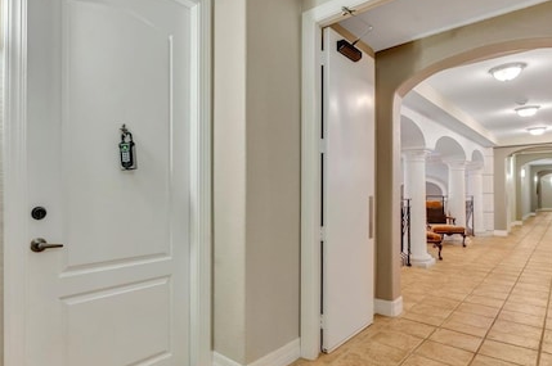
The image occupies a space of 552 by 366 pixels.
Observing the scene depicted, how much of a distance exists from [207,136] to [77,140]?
0.76 m

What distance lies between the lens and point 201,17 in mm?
2100

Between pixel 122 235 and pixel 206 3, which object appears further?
pixel 206 3

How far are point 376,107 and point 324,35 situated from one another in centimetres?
122

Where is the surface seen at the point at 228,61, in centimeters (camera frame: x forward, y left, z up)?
(207, 31, 77)

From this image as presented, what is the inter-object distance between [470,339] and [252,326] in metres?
1.86

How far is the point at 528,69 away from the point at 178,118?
15.3 feet

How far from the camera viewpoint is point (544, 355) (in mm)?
2418

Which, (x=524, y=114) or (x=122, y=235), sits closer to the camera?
(x=122, y=235)

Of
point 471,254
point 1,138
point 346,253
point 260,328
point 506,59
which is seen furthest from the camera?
point 471,254

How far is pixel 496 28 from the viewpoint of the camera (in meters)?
2.82

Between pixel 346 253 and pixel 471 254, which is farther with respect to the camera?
pixel 471 254

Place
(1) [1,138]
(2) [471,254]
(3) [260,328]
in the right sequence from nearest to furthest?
(1) [1,138] < (3) [260,328] < (2) [471,254]

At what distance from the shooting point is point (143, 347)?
1792 millimetres

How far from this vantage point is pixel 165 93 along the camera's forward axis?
1.95 metres

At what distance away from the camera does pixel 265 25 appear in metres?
2.13

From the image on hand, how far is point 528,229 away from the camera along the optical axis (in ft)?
36.7

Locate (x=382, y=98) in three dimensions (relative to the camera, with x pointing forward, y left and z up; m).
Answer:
(3.38, -1.06, 0.84)

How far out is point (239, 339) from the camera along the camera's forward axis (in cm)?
192

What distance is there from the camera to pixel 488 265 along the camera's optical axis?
18.0 feet

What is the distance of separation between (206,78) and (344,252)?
163 cm

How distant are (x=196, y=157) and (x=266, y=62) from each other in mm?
767

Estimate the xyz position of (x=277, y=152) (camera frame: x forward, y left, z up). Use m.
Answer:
(2.19, 0.00, 0.20)
